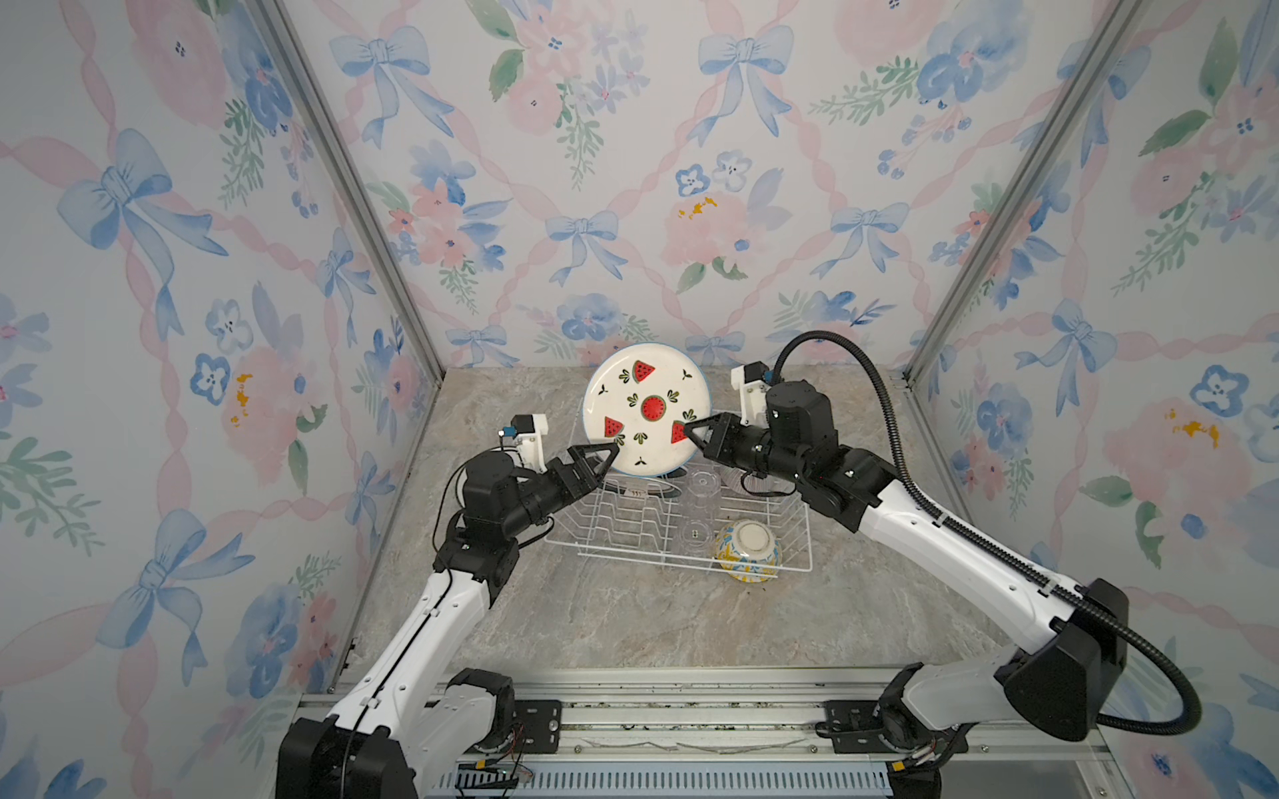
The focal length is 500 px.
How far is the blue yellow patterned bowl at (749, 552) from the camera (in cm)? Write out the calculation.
Edge pixels: (749, 519), (749, 584)
Actual span ~ 11.1 cm
Span in the image = 584 - 519 = 65 px
Distance = focal length * actual span / span in the image = 500 * 11.1 / 65 = 85.4 cm
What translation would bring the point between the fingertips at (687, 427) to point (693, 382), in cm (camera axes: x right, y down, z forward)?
1.0, -6.7, 0.0
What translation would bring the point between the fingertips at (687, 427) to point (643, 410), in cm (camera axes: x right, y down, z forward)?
-6.4, -2.6, 2.2
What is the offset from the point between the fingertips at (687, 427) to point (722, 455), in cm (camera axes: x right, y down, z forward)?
3.8, 3.5, -9.8
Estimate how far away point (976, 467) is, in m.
1.04
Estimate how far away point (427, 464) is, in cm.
106.9
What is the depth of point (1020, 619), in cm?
43.3
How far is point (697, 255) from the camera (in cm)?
101.8
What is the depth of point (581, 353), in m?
1.22
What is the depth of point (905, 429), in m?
1.12
